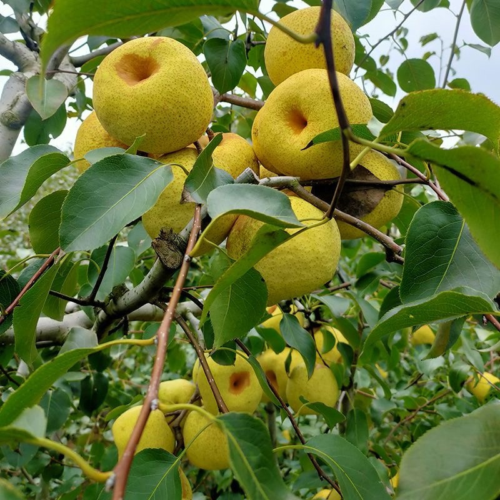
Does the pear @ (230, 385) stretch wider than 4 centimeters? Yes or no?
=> Yes.
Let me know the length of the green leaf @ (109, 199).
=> 8.4 centimeters.
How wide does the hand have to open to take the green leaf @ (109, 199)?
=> 4.5 centimeters.
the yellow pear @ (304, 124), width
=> 7.6 centimeters.
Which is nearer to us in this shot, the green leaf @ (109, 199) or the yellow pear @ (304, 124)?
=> The green leaf.
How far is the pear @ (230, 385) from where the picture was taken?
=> 75.3 centimeters.
